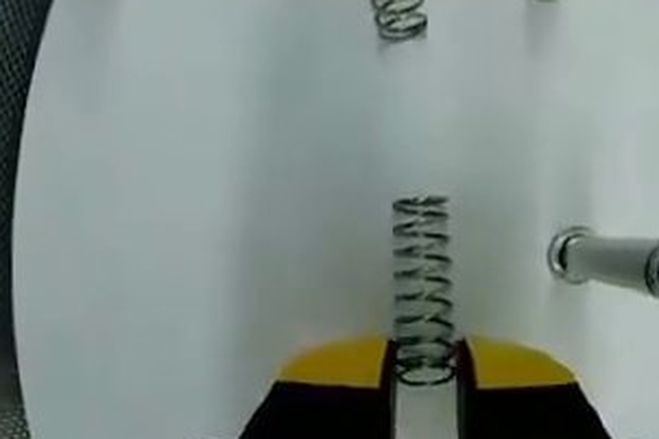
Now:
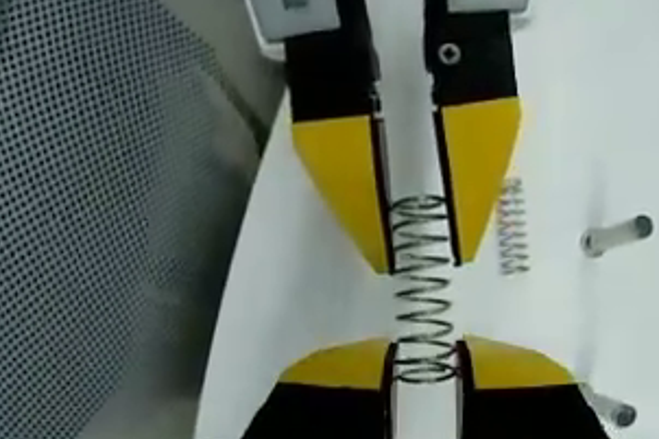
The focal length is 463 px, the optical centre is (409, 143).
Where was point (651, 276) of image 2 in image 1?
[657, 24]
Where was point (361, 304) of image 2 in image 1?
[164, 133]
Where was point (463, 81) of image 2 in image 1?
moved
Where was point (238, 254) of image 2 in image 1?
[28, 108]
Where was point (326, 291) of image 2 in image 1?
[118, 125]
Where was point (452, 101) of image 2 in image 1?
moved
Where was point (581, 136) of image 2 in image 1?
out of view
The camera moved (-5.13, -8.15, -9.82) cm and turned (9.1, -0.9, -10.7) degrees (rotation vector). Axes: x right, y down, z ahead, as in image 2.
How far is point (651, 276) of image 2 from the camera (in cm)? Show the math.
Match in image 1: (657, 24)
Lens distortion: too large to triangulate
Depth by eye ≈ 24.3 cm
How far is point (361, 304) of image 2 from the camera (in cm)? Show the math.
Match in image 1: (164, 133)
Lens distortion: too large to triangulate
Depth by eye ≈ 23.4 cm
